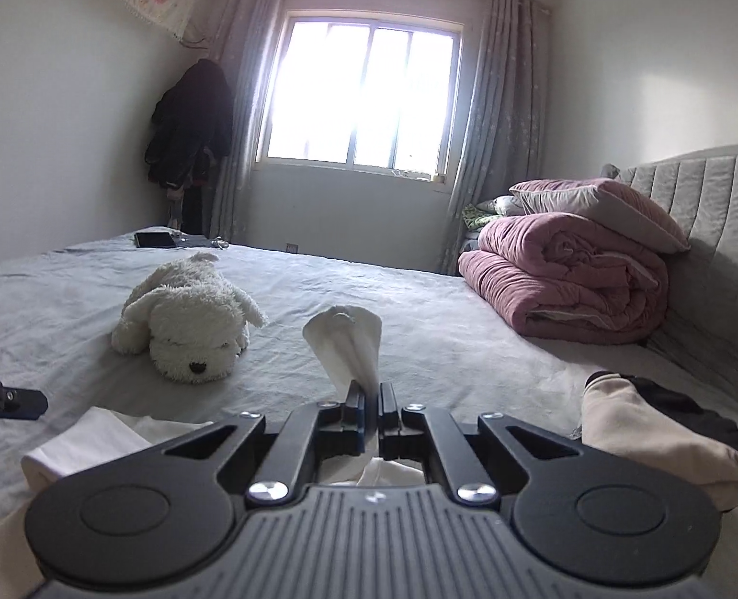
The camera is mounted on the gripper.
Operator: Estimate the camera's range to pixel (413, 141).
Robot: 2.49 metres
Operator: Of pixel (628, 314) and pixel (200, 72), which is a longer way from the camera?
Robot: pixel (200, 72)
Operator: what is distance of pixel (335, 29) to the camera
Robot: 2.26 metres
Operator: i need the depth for pixel (117, 83)
Robot: 1.47 metres
Operator: Distance of pixel (330, 176) from the lens?
Robot: 2.43 metres
